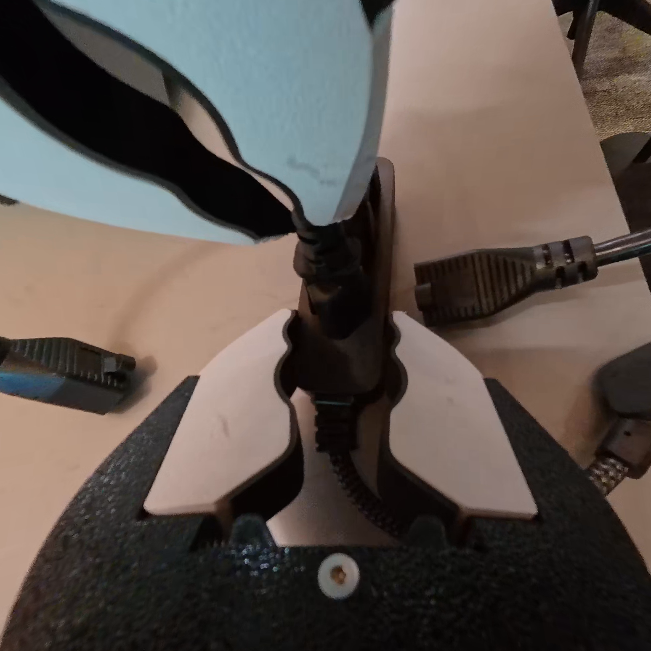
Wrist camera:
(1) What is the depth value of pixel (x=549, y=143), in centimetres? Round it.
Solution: About 18 centimetres
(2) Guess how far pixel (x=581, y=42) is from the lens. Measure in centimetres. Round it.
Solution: About 95 centimetres
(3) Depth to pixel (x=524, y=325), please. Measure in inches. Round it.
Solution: About 6 inches
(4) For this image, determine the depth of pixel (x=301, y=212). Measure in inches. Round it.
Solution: About 3 inches
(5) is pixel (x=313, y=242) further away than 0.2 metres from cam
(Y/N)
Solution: N
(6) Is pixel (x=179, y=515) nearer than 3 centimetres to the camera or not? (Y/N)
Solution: N
